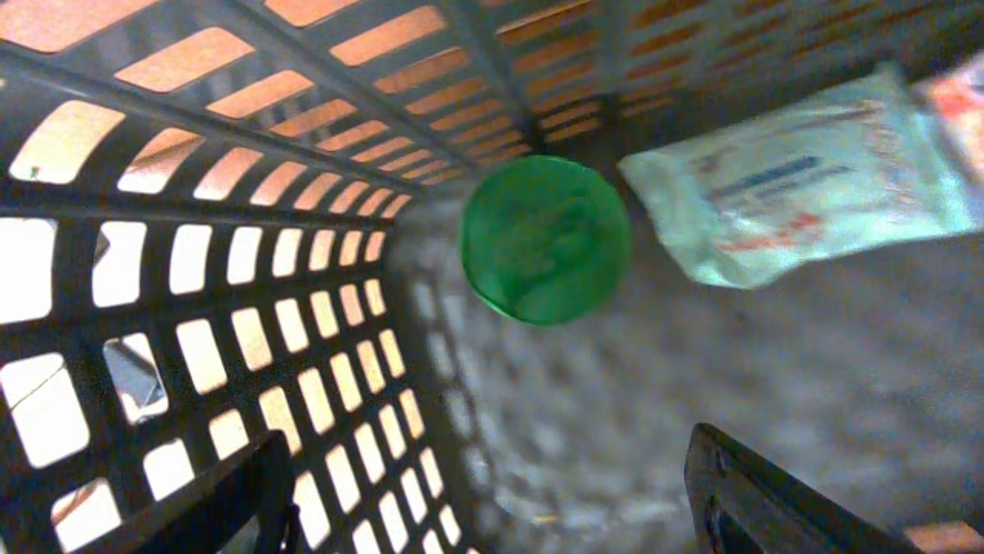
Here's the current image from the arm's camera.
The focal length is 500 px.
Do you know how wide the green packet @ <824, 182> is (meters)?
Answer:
0.074 meters
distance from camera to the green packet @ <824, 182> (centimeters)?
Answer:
22.3 centimeters
